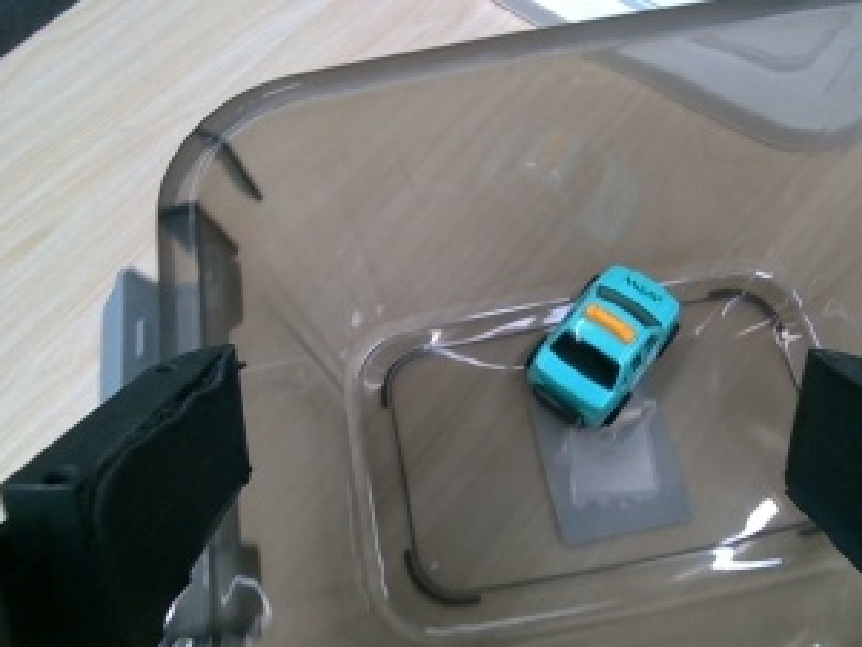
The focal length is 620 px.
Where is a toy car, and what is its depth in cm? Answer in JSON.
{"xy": [599, 344], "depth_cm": 23.4}
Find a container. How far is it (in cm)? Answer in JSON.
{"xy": [284, 270], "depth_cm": 19.8}
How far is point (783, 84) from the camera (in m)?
0.19
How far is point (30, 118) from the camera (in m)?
0.33
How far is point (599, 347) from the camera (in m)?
0.23
